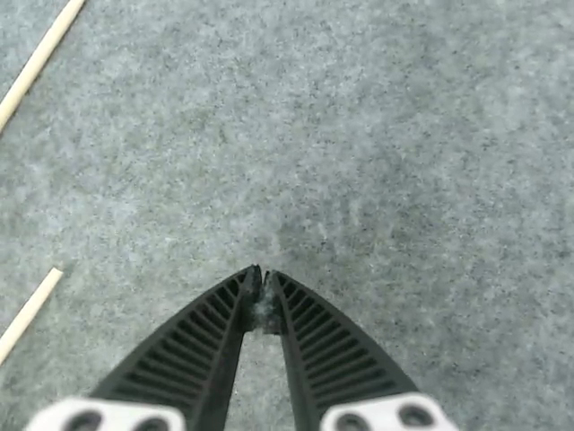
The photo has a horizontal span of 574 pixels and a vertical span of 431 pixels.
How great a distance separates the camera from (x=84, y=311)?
0.550 ft

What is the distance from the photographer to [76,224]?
0.176 m

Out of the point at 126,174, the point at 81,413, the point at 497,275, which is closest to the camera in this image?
the point at 81,413

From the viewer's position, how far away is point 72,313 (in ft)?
0.551

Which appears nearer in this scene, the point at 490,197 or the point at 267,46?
the point at 490,197

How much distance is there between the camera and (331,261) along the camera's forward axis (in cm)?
16.1

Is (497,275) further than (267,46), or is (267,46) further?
(267,46)

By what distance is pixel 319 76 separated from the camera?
7.00 inches

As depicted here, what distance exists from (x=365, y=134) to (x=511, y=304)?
3.42 inches

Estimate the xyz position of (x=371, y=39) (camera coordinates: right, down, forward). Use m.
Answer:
(0.034, -0.078, 0.179)

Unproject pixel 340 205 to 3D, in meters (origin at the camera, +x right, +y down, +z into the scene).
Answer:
(0.018, -0.005, 0.165)

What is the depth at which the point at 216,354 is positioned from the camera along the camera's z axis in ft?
0.307

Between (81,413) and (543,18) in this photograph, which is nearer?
(81,413)

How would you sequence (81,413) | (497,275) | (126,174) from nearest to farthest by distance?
(81,413)
(497,275)
(126,174)

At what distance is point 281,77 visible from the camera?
0.180 m

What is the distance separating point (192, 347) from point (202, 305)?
17 millimetres

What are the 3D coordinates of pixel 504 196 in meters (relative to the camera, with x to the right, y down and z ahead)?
(0.082, -0.008, 0.159)

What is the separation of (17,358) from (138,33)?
15.3 cm

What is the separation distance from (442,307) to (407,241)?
0.091 feet

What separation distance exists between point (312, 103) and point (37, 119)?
12.9 cm

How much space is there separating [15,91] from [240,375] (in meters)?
0.170

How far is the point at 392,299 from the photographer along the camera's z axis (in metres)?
0.156

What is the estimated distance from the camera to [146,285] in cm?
16.7
